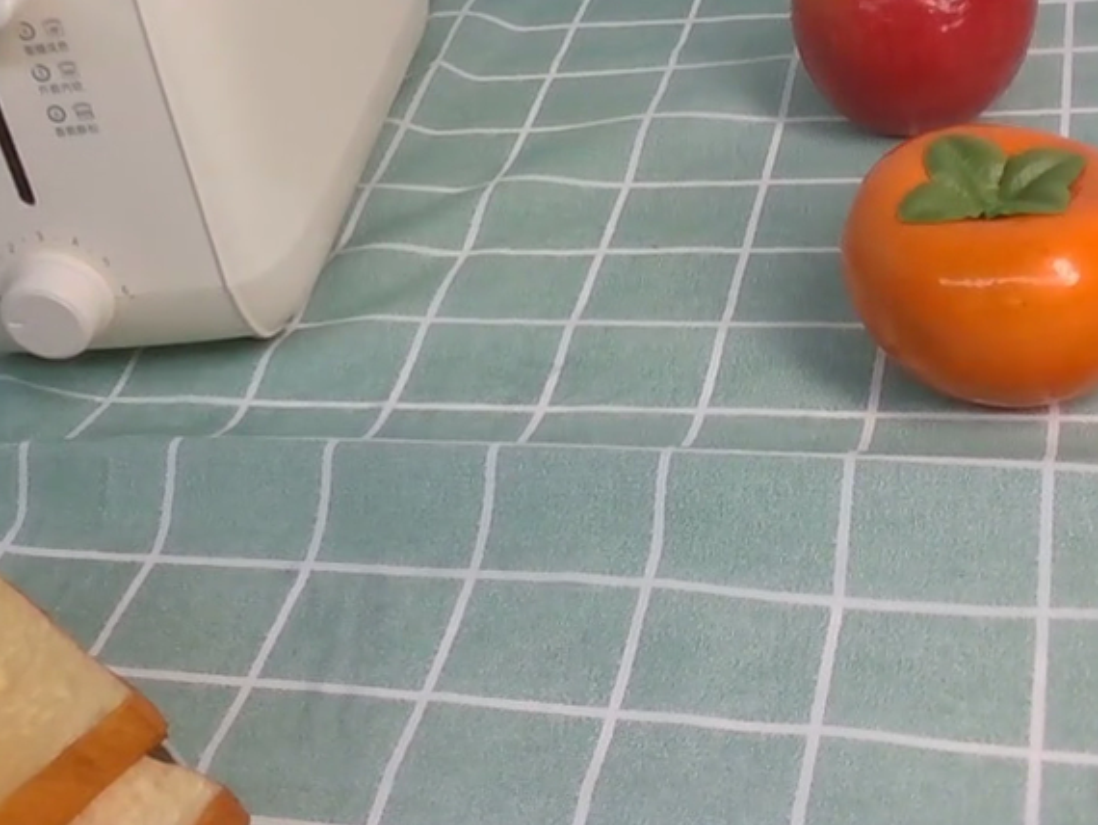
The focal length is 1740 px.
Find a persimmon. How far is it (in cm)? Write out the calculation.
Pixel: (1012, 245)
Edge pixels: (979, 404), (1033, 130)
Span in the image = sqrt((1033 - 979)^2 + (404 - 130)^2) = 279 px
Physical span: about 7.7 cm
Depth = focal length * physical span / span in the image = 1740 * 7.7 / 279 = 48.0 cm
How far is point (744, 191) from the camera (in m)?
0.586
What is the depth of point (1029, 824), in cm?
36.6
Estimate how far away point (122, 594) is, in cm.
48.0
